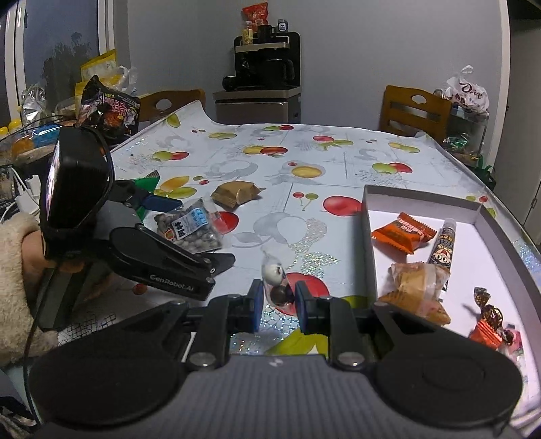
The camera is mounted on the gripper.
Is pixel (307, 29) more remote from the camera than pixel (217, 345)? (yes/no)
yes
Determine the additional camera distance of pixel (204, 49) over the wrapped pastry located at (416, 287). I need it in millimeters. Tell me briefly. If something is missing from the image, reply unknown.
The range offset of pixel (204, 49) beyond the wrapped pastry located at (416, 287) is 1201 millimetres.
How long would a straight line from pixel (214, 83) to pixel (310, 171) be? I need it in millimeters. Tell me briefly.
In the real scene, pixel (214, 83) and pixel (310, 171) are separated by 1446 millimetres, point to point.
